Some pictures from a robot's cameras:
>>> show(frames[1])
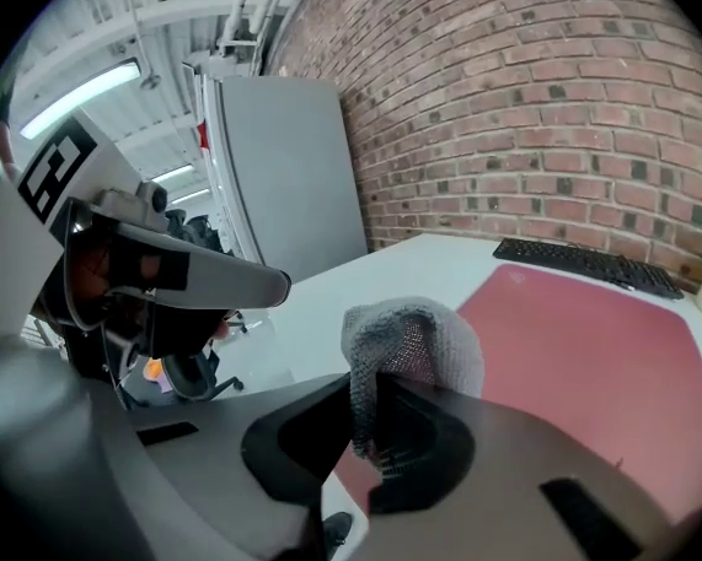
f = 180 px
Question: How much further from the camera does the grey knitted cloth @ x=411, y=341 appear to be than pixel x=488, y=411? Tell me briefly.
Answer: Close to 0.035 meters.

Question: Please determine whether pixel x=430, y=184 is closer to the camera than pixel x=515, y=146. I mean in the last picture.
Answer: Nope

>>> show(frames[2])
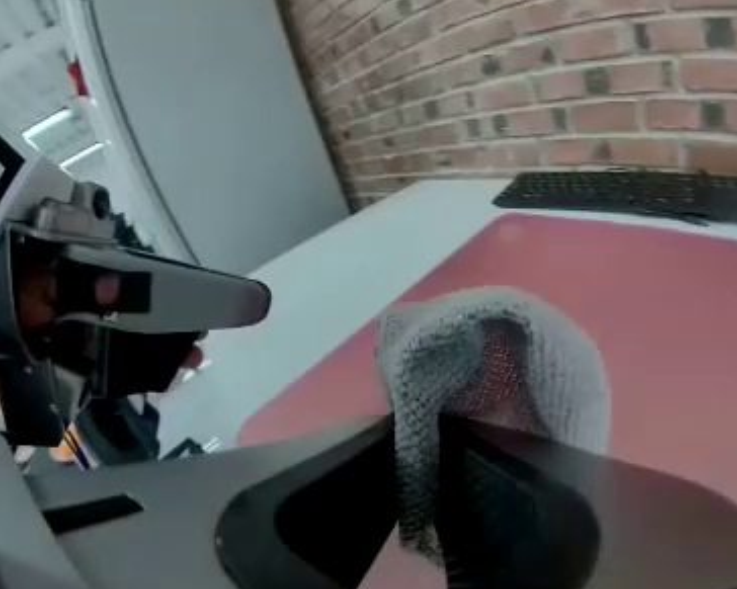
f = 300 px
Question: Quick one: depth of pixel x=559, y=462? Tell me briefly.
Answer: Roughly 0.063 meters from the viewpoint.

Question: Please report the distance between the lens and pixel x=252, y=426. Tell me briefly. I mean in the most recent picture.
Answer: Close to 0.256 meters.

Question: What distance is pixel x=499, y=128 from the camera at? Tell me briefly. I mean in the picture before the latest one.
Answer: About 0.311 meters.

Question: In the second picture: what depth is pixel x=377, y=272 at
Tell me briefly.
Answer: About 0.405 meters from the camera.

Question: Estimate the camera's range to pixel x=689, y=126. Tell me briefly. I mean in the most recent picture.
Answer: Depth: 0.250 meters.

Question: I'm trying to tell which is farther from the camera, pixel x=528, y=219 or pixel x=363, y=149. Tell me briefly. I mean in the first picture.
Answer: Pixel x=363, y=149 is farther.

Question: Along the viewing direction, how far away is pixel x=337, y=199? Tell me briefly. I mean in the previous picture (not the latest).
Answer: Roughly 0.770 meters.

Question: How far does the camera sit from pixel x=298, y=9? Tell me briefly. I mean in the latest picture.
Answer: Depth: 0.695 meters.

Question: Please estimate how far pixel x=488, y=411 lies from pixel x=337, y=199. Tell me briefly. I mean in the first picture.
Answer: Around 0.833 meters.

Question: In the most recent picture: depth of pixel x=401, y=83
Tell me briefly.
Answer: I'd estimate 0.615 meters.

